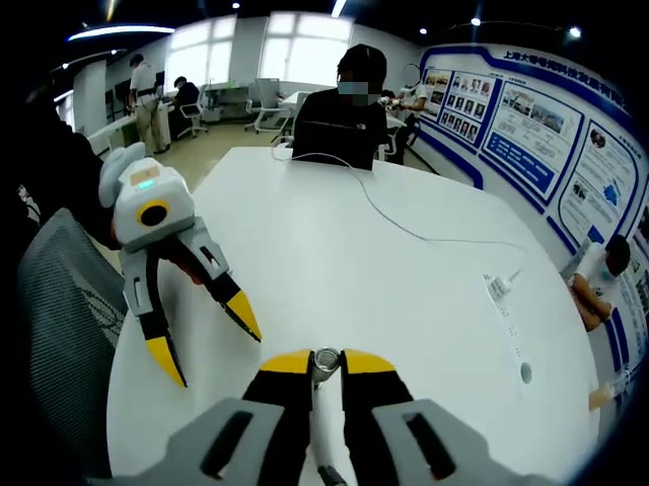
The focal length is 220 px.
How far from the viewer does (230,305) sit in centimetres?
16.6

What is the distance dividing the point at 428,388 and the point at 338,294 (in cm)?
16.5

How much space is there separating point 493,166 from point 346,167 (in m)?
2.349

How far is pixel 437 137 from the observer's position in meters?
2.809

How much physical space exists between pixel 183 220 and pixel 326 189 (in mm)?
332

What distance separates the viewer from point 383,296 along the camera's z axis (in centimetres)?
27.5

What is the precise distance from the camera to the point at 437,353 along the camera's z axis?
0.724 ft

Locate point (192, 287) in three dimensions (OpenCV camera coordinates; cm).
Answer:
(-17.4, 4.7, 23.0)

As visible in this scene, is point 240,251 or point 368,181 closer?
point 240,251

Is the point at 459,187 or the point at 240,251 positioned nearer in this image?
the point at 240,251

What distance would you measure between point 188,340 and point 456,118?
3531mm

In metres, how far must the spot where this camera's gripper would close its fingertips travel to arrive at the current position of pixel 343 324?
0.115

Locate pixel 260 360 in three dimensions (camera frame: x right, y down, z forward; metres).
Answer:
(-0.070, 0.114, 0.189)

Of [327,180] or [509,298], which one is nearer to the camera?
[509,298]

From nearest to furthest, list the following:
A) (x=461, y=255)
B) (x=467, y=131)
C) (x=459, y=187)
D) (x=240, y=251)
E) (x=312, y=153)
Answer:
(x=240, y=251), (x=461, y=255), (x=312, y=153), (x=459, y=187), (x=467, y=131)

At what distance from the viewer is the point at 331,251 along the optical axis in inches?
12.53

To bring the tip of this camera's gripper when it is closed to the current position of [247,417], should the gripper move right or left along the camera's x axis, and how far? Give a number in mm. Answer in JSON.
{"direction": "left", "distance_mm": 28}

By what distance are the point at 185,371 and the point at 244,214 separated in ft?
0.881

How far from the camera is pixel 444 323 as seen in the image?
254 mm

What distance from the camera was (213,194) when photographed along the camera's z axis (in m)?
0.376

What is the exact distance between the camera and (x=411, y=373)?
7.91 inches

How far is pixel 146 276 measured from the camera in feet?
0.432

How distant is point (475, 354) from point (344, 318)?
20.0 centimetres

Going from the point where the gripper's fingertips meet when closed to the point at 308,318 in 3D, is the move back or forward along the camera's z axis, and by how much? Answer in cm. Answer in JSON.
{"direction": "forward", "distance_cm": 11.0}

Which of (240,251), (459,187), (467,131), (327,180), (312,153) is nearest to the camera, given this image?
(240,251)

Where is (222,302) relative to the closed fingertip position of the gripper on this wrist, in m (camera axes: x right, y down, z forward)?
(-0.096, -0.016, 0.041)

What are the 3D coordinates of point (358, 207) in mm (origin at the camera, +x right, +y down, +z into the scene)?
(61, -86, 420)
